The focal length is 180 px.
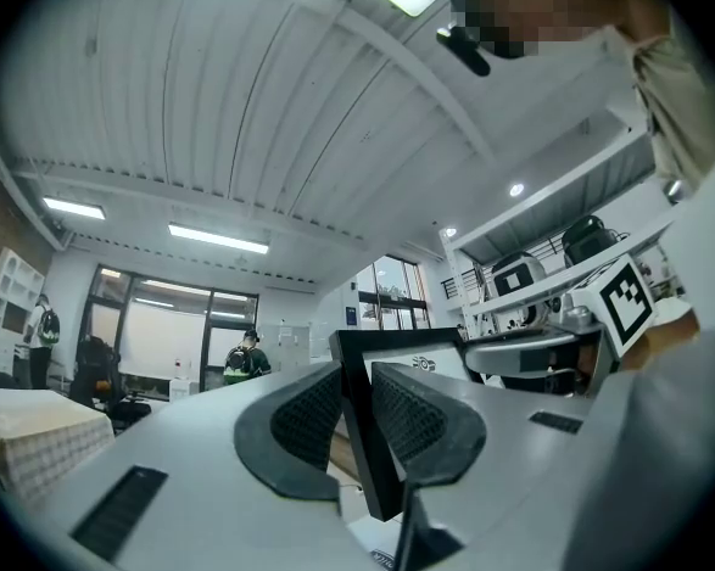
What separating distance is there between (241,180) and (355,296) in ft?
12.433

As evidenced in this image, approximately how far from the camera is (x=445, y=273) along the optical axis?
314.97 inches

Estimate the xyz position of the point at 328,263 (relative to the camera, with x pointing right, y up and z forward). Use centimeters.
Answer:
(-54.5, 40.8, 338.0)

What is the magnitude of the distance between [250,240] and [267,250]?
0.790 ft

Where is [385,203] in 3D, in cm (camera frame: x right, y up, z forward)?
(34.5, 99.4, 210.9)

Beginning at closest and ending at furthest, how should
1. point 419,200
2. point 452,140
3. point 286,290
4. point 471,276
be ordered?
point 452,140 < point 419,200 < point 286,290 < point 471,276

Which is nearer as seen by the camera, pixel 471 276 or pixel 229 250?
pixel 229 250

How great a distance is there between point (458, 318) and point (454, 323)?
265 millimetres

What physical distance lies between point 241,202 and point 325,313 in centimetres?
299.9

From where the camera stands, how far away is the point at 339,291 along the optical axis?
4679mm

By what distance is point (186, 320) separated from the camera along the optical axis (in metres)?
2.685

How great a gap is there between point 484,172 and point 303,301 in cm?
390.1

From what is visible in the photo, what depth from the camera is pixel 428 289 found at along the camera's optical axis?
714.9 centimetres

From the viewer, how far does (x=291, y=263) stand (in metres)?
3.278

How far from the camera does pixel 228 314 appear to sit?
10.480 ft

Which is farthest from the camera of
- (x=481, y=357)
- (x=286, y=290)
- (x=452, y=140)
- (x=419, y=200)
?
(x=286, y=290)

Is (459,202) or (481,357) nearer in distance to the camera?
(481,357)

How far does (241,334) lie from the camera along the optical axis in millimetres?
3248

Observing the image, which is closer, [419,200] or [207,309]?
[419,200]

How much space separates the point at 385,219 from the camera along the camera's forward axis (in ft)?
7.802

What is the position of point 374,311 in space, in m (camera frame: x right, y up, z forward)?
(0.504, -0.759, 5.406)

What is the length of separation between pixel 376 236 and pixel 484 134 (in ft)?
6.083

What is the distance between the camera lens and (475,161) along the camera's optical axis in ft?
4.894
